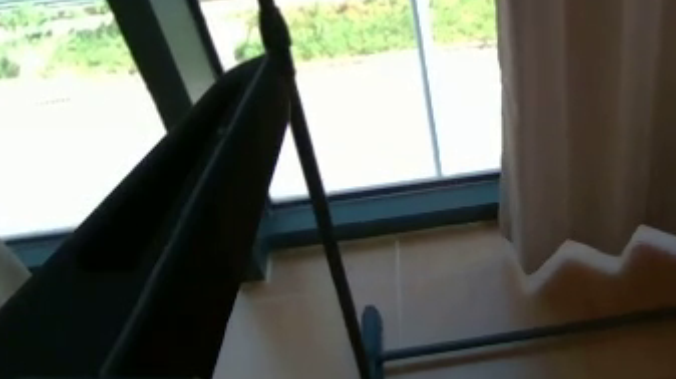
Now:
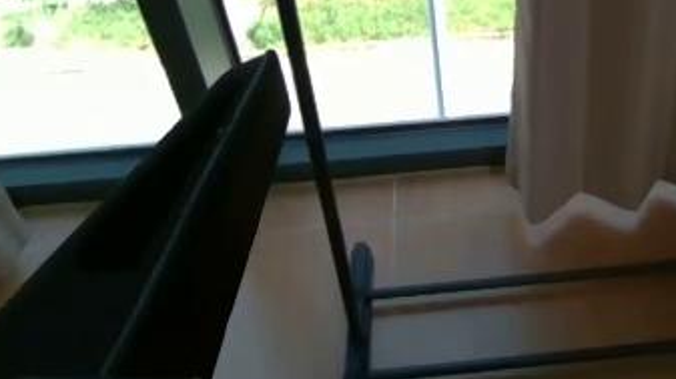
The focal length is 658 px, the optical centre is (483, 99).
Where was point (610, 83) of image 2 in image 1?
[592, 116]
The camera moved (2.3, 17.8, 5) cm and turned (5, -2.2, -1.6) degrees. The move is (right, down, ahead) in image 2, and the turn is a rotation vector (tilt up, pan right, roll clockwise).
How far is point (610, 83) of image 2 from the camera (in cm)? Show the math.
Same point in image 1: (592, 116)
Lens distortion: small
Corrected for the turn = (592, 116) rotated by (-5, 2.2, 1.6) degrees = (618, 178)
Disparity in y = 178 - 83 = 95 px
Pixels from centre = 178 - 99 = 79 px
Depth = (focal length * move down - pixels from centre * move ahead) / disparity = (658 * 17.8 - 79 * 5) / 95 = (11712.4 - 395) / 95 = 11317.4 / 95 = 119.1 cm
